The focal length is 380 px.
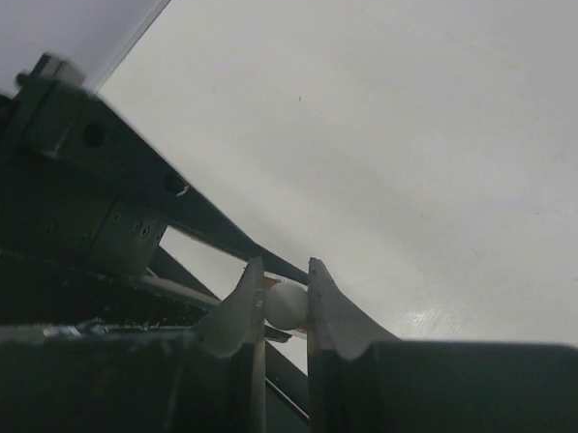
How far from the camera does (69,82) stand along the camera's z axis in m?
0.11

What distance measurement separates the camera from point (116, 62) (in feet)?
2.05

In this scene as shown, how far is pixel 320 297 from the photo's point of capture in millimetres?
101

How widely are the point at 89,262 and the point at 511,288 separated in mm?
410

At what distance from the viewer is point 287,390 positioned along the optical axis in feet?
1.40

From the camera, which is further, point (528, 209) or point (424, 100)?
point (424, 100)

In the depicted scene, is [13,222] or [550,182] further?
[550,182]

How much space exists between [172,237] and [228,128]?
0.17 meters

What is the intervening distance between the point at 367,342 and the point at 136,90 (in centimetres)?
60.6

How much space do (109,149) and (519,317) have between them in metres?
0.42

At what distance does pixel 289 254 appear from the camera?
18.23 inches

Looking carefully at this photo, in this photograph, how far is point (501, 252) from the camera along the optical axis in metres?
0.41

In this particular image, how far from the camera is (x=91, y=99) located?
0.11m

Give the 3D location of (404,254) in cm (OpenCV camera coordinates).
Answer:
(13.2, 4.4, 43.2)

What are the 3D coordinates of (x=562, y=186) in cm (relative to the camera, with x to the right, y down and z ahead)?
(30.1, -3.4, 41.1)

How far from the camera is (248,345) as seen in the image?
6.9 centimetres

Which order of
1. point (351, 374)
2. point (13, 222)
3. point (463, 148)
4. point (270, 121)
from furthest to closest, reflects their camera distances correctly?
point (270, 121)
point (463, 148)
point (13, 222)
point (351, 374)

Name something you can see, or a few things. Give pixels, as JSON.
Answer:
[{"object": "white cap", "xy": [286, 305]}]
